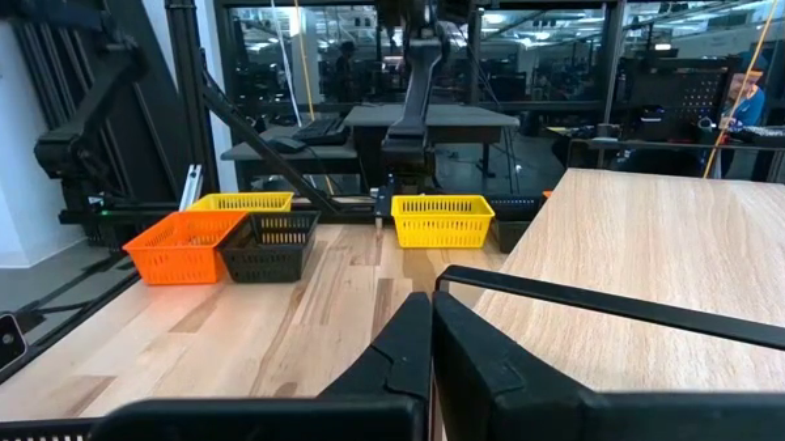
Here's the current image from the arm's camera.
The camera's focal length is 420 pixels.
measured fingertip distance to the shelf board near <674, 283> ... 179 mm.
